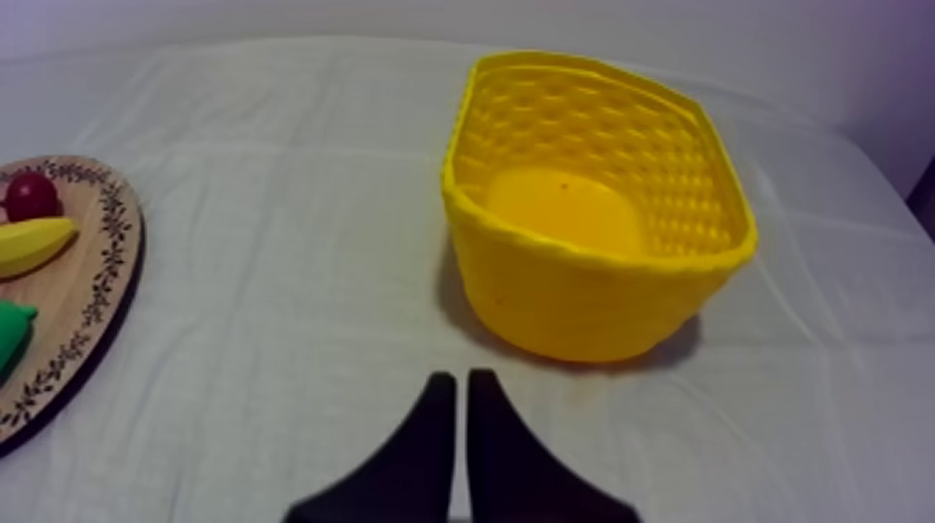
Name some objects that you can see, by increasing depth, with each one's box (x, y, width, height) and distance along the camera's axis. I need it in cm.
1. yellow toy banana: [0, 217, 77, 61], 27.4 cm
2. round wooden tray: [0, 156, 145, 300], 27.7 cm
3. red toy cherry: [3, 171, 58, 52], 29.2 cm
4. yellow plastic basket: [441, 51, 316, 311], 42.5 cm

